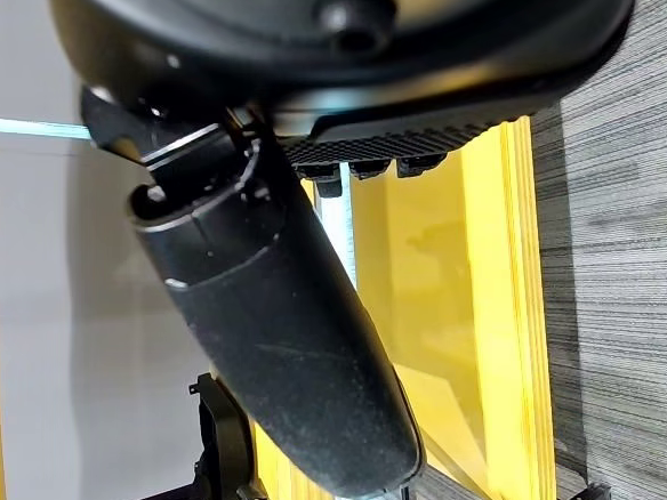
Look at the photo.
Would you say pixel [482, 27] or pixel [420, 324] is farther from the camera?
Of pixel [482, 27] and pixel [420, 324], the one sitting further away is pixel [420, 324].

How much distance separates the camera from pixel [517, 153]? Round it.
The depth of pixel [517, 153] is 22 inches.

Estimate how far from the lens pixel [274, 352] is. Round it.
Pixel [274, 352] is at a depth of 3 inches.

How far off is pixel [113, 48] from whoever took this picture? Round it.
The range from the camera to pixel [113, 48] is 2 inches.

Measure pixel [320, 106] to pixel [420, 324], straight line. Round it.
Pixel [320, 106] and pixel [420, 324] are 28 inches apart.

